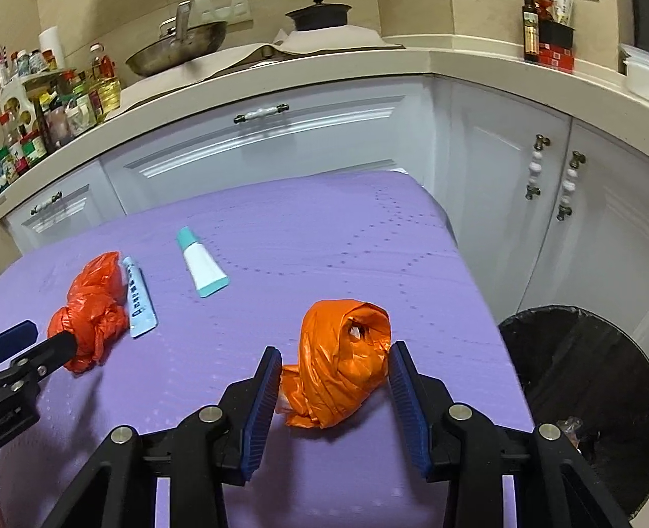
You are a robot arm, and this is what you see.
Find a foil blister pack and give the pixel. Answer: No foil blister pack in view.
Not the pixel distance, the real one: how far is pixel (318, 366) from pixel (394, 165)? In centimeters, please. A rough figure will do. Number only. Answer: 74
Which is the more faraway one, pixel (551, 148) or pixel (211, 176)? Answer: pixel (211, 176)
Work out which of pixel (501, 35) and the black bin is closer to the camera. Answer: black bin
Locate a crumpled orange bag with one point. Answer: (340, 363)
